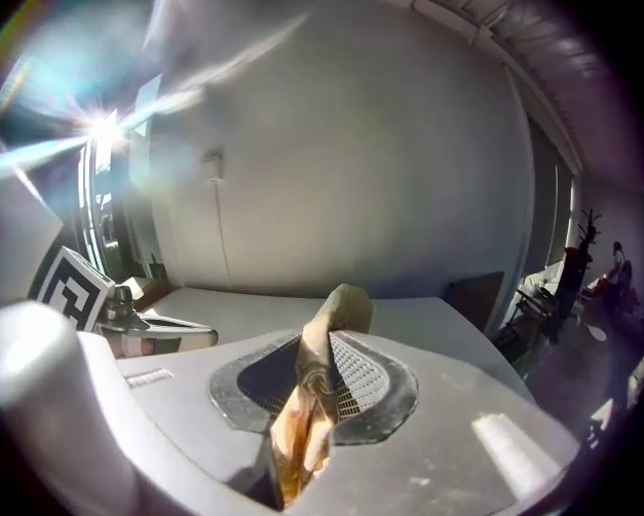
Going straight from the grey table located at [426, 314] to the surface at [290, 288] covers 52.4 cm.
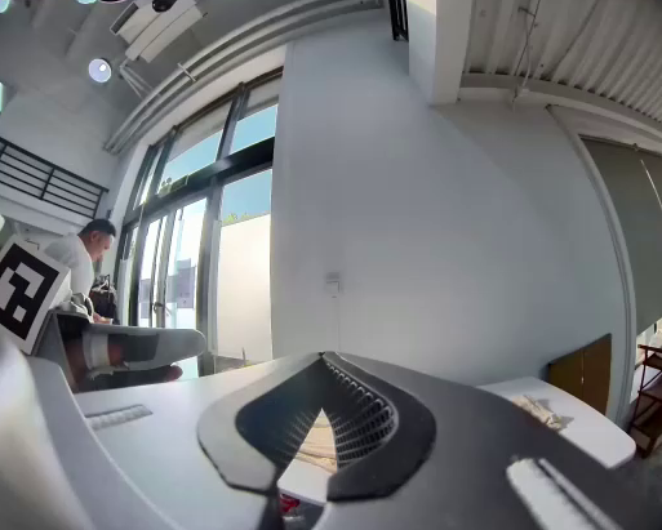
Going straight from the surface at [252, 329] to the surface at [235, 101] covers 284.3 cm.
